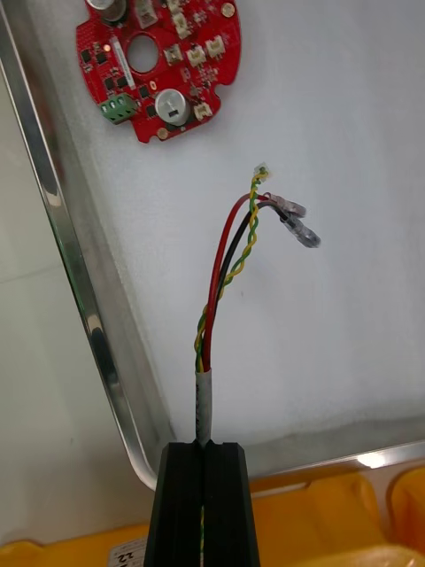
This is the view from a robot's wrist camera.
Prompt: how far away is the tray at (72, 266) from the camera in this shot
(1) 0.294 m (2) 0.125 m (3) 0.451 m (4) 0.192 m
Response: (4)

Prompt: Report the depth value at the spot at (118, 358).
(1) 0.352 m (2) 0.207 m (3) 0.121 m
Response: (2)

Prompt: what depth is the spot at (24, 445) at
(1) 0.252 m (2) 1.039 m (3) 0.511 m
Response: (1)

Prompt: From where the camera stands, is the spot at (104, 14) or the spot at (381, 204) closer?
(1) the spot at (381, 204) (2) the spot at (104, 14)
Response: (2)

